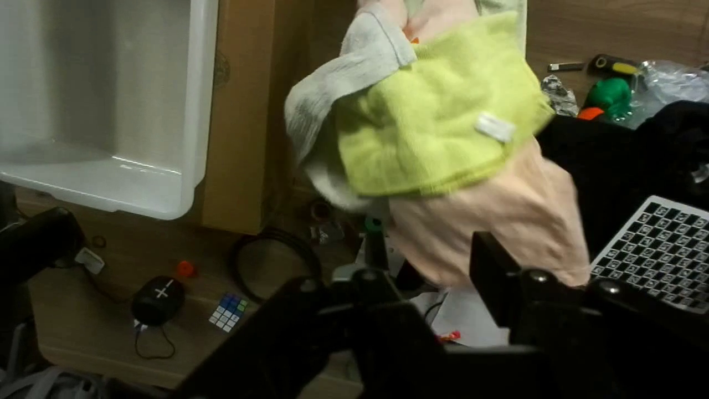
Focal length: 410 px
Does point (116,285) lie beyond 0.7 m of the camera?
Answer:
yes
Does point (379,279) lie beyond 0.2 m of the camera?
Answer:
no
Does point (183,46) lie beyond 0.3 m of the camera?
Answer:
yes
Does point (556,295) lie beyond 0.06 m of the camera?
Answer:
yes
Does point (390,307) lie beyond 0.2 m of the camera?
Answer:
no
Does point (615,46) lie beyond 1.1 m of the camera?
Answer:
no
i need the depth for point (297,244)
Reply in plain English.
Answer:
Point (297,244) sits about 0.901 m away.
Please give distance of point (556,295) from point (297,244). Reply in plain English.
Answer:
Roughly 0.809 m.
